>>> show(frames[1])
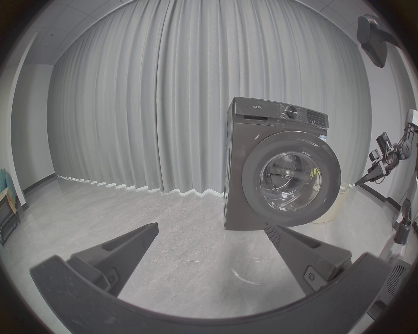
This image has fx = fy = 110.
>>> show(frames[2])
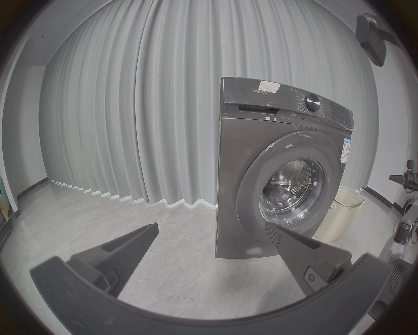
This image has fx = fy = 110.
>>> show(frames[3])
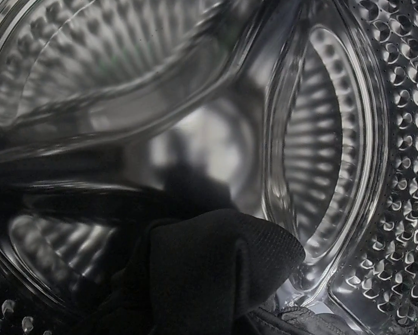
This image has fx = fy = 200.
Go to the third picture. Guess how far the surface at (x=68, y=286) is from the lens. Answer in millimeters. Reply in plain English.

It's 167 millimetres away.

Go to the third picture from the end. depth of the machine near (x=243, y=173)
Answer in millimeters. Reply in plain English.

Estimated at 559 millimetres.

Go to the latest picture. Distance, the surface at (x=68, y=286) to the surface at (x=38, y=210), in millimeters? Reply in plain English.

I'd say 98 millimetres.

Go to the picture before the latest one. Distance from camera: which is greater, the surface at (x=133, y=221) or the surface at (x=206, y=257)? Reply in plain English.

I think the surface at (x=133, y=221).

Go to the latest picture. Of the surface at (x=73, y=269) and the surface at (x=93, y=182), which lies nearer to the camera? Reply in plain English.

The surface at (x=93, y=182), by the look of it.

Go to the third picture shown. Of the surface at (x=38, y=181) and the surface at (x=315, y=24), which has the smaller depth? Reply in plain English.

The closer one is the surface at (x=38, y=181).

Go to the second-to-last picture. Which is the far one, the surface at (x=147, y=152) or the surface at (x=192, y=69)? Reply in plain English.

The surface at (x=147, y=152) is farther.

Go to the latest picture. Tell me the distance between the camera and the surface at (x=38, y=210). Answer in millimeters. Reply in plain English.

The depth is 142 millimetres.

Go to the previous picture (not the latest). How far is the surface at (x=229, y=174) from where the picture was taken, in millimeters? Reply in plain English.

Roughly 359 millimetres from the viewpoint.

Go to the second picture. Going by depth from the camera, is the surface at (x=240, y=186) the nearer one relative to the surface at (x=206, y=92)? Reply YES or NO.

YES.

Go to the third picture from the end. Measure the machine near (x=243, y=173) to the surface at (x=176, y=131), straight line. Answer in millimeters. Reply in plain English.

740 millimetres

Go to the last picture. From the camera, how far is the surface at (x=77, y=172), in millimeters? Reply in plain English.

It's about 137 millimetres away.

